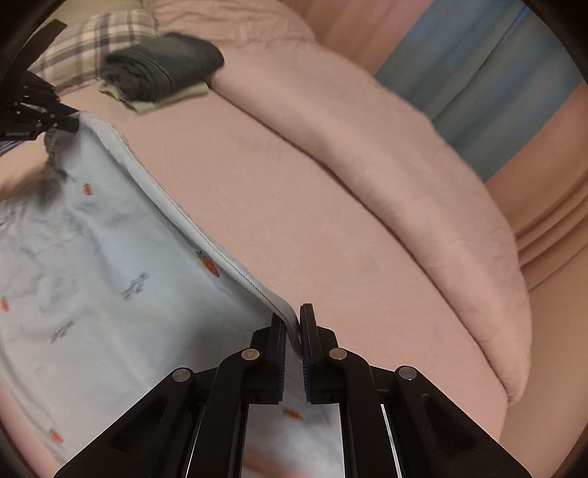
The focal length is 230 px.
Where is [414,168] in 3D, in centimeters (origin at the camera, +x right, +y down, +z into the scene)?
(27.3, -18.4, 43.7)

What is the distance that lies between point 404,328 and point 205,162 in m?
0.38

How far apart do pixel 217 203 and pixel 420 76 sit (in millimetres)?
1286

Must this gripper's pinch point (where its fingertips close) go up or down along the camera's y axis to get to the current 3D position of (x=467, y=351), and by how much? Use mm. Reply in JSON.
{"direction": "down", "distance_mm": 175}

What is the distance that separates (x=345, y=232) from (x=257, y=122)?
0.942 feet

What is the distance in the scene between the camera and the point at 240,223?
268mm

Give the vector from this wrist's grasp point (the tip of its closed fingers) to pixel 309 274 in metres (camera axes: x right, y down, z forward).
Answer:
(0.019, -0.007, 0.143)

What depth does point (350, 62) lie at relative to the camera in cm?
90.4

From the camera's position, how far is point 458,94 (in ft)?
2.44

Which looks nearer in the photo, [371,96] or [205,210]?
[205,210]

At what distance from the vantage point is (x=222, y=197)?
0.28 meters

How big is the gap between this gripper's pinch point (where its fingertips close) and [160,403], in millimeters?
90

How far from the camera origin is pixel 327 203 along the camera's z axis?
357 mm

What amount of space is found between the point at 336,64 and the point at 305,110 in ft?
2.40

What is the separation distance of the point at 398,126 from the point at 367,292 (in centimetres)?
60.0

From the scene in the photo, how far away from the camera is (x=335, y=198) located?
37.5cm

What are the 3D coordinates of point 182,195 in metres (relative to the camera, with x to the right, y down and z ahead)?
(-0.136, -0.068, 0.253)

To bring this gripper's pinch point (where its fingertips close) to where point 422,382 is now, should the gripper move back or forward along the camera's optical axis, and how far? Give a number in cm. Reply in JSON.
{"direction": "back", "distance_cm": 7.0}

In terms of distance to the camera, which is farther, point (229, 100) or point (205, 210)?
point (229, 100)

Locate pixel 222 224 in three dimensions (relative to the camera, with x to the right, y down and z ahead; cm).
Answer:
(-8.2, -3.0, 25.7)

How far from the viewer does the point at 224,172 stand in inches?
11.89

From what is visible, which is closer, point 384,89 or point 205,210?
point 205,210

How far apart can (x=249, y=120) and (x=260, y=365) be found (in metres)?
0.46

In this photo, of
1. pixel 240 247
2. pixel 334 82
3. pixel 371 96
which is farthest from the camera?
pixel 371 96

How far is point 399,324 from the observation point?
11.50 inches

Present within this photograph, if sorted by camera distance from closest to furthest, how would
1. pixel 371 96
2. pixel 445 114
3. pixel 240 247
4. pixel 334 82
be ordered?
pixel 240 247, pixel 334 82, pixel 371 96, pixel 445 114

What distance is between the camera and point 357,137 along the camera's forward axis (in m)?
0.39
